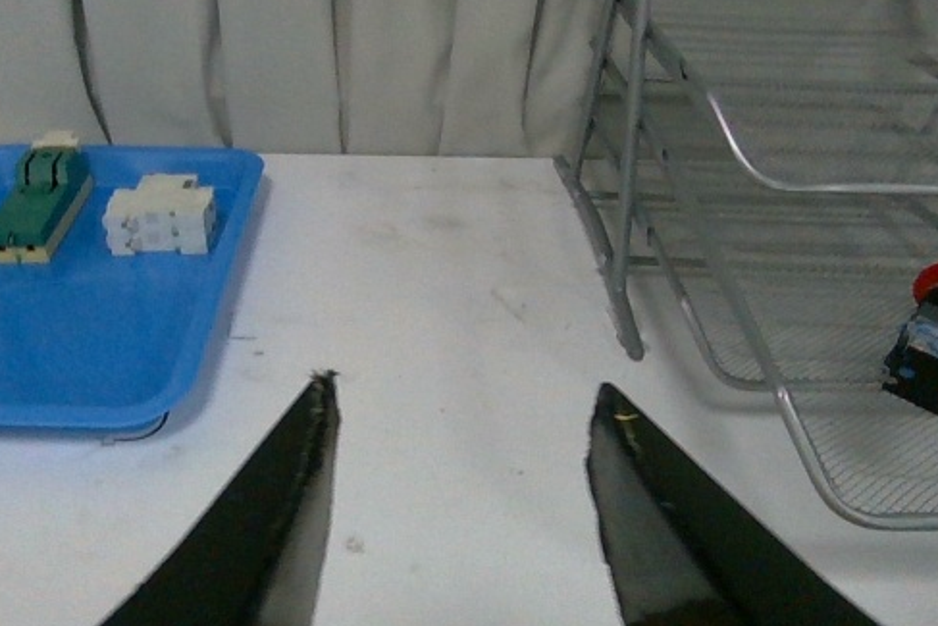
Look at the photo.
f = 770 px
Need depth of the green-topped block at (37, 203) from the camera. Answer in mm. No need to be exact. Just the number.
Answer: 591
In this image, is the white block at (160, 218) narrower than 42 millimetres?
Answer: no
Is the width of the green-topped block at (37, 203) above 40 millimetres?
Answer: yes
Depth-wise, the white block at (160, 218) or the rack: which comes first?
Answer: rack
